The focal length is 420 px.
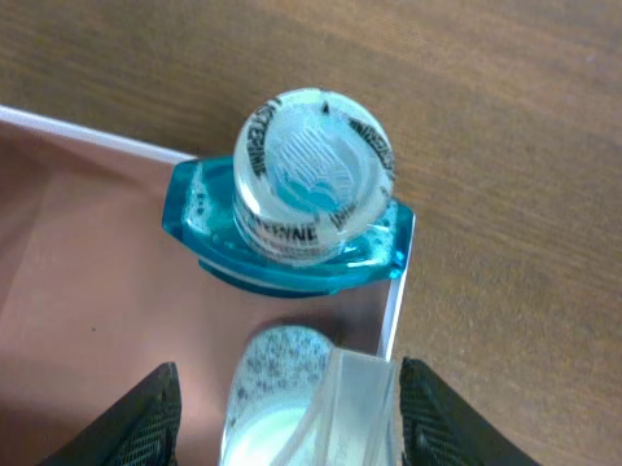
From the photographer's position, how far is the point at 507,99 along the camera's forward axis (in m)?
0.30

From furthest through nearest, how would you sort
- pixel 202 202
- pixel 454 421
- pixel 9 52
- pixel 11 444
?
pixel 9 52 > pixel 11 444 > pixel 202 202 > pixel 454 421

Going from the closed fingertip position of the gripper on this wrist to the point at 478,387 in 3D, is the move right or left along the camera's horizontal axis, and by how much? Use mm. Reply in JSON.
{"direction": "right", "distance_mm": 106}

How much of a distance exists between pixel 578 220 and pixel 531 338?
8.6 cm

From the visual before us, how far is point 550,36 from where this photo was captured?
31.6cm

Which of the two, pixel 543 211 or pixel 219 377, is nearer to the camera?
pixel 219 377

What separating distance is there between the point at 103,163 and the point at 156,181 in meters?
0.03

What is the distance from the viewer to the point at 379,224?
121mm

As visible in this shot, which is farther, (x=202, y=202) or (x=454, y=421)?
(x=202, y=202)

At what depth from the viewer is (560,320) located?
0.27m

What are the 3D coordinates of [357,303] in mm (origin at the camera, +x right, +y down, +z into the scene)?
(27, 42, 253)

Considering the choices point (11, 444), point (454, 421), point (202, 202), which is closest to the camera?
point (454, 421)

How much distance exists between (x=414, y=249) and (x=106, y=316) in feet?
0.61

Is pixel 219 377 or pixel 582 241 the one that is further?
pixel 582 241

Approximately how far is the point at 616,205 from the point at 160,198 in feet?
0.97

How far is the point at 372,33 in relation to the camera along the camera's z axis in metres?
0.29

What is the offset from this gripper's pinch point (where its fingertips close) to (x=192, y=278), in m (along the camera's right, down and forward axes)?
(-0.062, -0.008, 0.148)

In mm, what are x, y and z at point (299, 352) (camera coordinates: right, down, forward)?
(-4, 42, 148)

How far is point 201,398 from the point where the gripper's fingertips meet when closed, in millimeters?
157

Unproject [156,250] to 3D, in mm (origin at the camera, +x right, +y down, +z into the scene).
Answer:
(-92, 10, 243)

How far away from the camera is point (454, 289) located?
266 mm

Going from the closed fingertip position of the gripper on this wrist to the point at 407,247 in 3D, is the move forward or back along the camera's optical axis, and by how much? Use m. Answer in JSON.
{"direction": "forward", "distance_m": 0.034}

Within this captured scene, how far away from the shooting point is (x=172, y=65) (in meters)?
0.27

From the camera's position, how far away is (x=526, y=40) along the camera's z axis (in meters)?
0.31

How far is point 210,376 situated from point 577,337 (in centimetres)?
22.5

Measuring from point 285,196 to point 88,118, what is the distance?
233 mm

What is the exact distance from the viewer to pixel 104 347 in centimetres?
22.8
